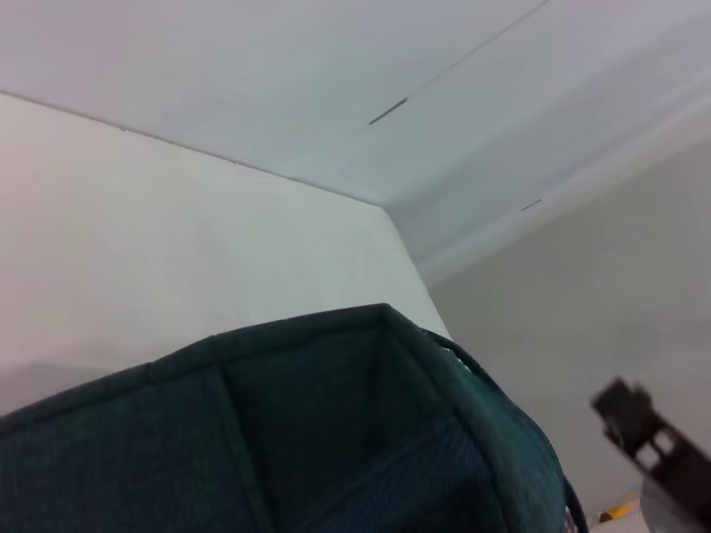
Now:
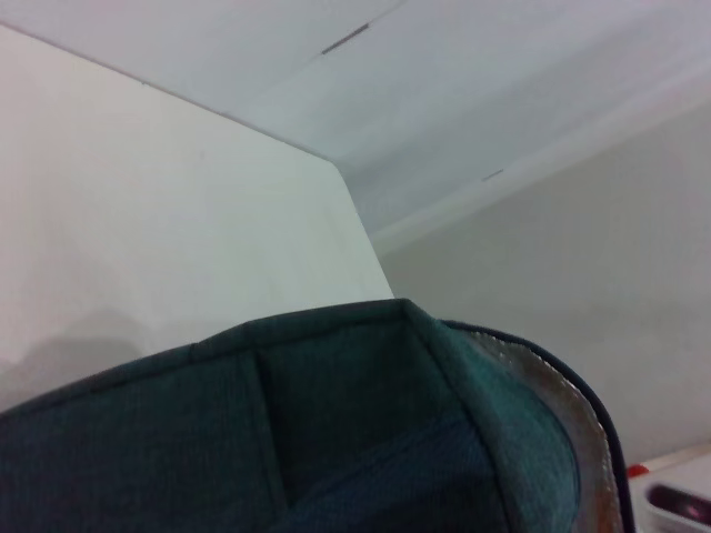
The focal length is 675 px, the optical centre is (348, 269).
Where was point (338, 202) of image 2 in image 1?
[386, 240]
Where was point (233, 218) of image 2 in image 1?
[303, 260]
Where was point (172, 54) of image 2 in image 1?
[253, 136]
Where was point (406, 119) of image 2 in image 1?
[442, 165]
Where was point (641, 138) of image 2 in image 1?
[670, 162]
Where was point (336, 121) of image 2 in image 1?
[382, 172]
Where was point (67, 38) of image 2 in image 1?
[178, 132]
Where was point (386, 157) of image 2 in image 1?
[427, 197]
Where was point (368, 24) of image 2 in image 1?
[406, 98]
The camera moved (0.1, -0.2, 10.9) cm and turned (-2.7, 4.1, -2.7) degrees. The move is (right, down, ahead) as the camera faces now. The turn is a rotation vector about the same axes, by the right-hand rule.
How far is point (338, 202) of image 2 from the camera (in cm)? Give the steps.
Same point in image 1: (386, 240)
Lens distortion: small
With the camera's turn undone = (386, 240) rotated by (2.7, -4.1, 2.7) degrees = (340, 209)
Parallax in y = 209 − 202 = 7 px, too small to triangulate
Depth by eye ≈ 75.6 cm
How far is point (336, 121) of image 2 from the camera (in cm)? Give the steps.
Same point in image 1: (382, 172)
Lens distortion: small
With the camera's turn undone = (382, 172) rotated by (2.7, -4.1, 2.7) degrees = (339, 140)
Parallax in y = 140 − 121 = 19 px
Pixels from centre = 140 − 269 = -129 px
Depth = (focal length × move down − pixels from centre × move ahead) / parallax = (675 × (-0.2) − (-129) × 10.9) / 19 = (-135 − (-1406.1)) / 19 = 1271.1 / 19 = 66.9 cm
